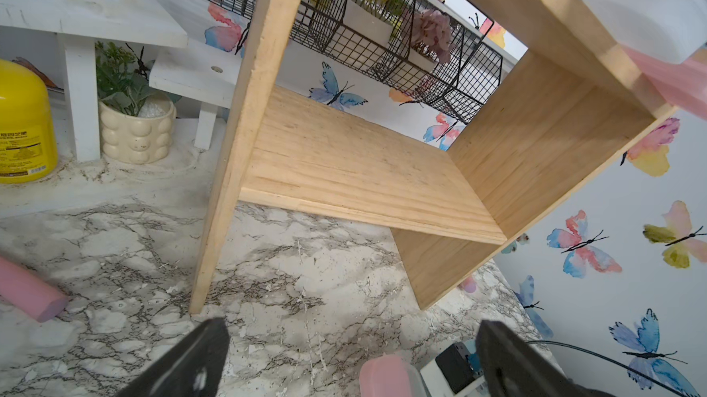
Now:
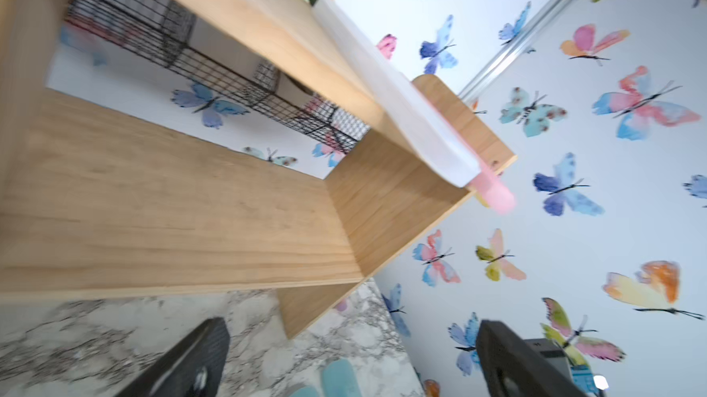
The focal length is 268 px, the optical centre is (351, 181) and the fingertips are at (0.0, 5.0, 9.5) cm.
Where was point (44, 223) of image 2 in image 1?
[269, 154]
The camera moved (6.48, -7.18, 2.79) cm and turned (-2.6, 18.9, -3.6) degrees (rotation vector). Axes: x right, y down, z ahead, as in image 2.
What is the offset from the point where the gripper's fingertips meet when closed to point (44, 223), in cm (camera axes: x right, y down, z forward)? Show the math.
Same point in image 1: (269, 154)
Lens distortion: small
Corrected for the turn = (269, 154) rotated by (2.6, -18.9, 3.6) degrees = (159, 126)
Disparity in x = 159 - 44 = 115 px
Pixels from centre = 159 - 351 = -192 px
Depth = (focal length * move right - pixels from centre * move ahead) / disparity = (268 * 6.48 - (-192) * 2.79) / 115 = (1736.64 - (-535.68)) / 115 = 2272.32 / 115 = 19.8 cm
Right of the camera: about -22.8 cm
Down from the camera: about 2.9 cm
From the fingertips = (right, down, depth) - fingertips = (-22.8, 2.9, 19.8) - (0.0, 5.0, 9.5) = (-22.8, -2.1, 10.3) cm
Between the fingers? no
